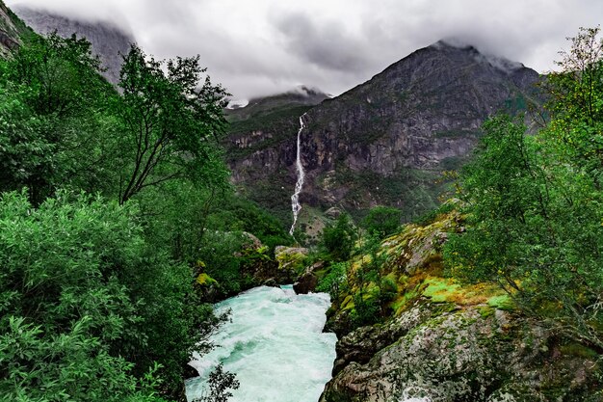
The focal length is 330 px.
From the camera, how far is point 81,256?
796cm

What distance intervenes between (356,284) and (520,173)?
22531mm

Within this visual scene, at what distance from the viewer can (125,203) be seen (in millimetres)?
10383

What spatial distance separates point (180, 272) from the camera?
62.5ft

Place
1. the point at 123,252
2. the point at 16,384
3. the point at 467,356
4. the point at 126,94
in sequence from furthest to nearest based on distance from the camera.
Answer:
the point at 126,94
the point at 467,356
the point at 123,252
the point at 16,384

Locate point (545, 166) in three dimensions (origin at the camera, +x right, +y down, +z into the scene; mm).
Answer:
(8594, -1220, 11500)

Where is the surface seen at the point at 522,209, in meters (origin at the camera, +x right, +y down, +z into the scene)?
(7.75, 0.30, 11.46)

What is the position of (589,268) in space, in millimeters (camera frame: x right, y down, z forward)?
(8387, 1967, 9531)

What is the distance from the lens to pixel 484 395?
43.0 feet

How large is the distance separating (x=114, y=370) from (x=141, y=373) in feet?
21.3

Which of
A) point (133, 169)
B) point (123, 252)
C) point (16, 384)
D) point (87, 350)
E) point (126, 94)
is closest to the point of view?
point (16, 384)

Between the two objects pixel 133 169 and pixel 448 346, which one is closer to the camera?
pixel 448 346

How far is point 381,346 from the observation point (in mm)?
18734

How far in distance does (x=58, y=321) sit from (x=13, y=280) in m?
1.78

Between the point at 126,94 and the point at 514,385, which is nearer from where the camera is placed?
the point at 514,385

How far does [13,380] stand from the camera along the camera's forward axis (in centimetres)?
575

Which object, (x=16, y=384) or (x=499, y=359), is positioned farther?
(x=499, y=359)

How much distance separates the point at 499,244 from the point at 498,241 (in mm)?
106

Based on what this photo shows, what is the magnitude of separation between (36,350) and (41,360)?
450 mm

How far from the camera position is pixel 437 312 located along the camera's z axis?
18.4m

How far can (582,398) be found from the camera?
1138 cm

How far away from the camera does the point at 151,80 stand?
17.8 meters

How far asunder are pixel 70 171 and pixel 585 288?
65.8 ft
